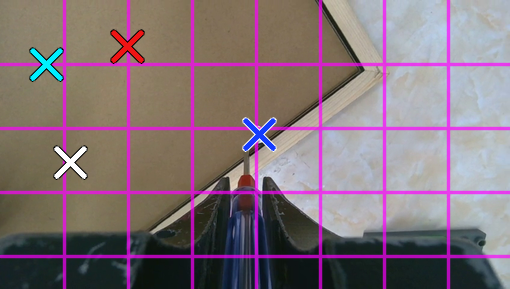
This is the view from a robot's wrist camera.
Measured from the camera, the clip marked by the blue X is 233 millimeters away.
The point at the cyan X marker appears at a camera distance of 211 millimeters.
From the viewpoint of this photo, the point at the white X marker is 227 millimeters away.
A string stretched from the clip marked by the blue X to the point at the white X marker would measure 168 millimeters.
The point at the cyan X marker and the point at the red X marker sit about 69 millimeters from each other.
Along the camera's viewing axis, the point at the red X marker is 211 millimeters out.
